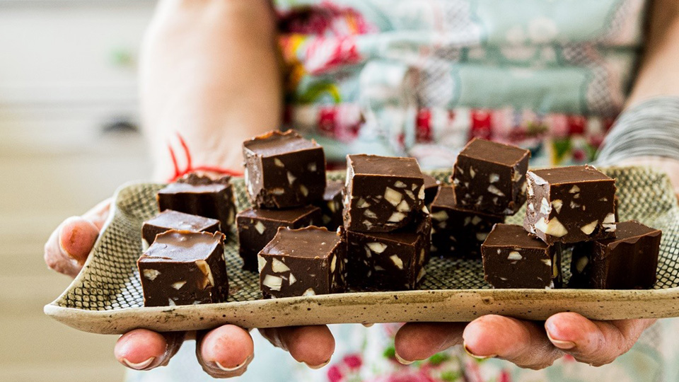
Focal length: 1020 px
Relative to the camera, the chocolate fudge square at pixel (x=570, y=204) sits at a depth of 375 millimeters.
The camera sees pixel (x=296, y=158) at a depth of 412 millimeters.
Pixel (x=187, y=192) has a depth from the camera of 424 millimeters.
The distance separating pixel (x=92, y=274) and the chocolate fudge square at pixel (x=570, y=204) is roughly 178 millimeters.
